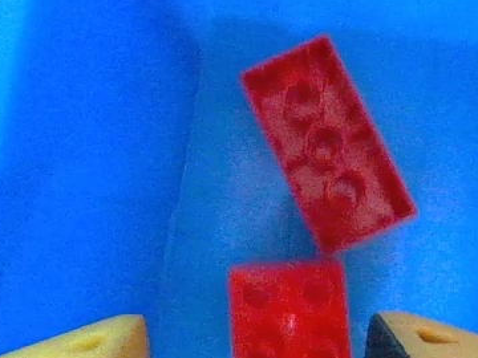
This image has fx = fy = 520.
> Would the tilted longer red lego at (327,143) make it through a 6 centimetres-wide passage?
yep
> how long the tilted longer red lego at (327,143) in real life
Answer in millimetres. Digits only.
65
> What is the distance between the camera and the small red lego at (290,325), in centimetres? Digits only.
13.9
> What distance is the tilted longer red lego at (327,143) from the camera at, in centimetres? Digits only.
16.7
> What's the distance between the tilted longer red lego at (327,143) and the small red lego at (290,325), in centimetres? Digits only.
5.8
